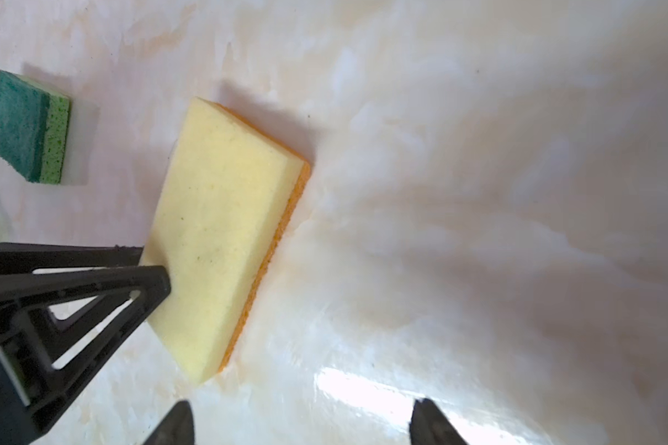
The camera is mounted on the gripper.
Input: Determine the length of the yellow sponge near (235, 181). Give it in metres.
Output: 0.12m
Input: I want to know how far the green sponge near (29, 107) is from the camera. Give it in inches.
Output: 12in
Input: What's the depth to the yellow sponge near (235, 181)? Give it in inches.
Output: 6in
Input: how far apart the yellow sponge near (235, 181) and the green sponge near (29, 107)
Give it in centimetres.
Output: 25cm
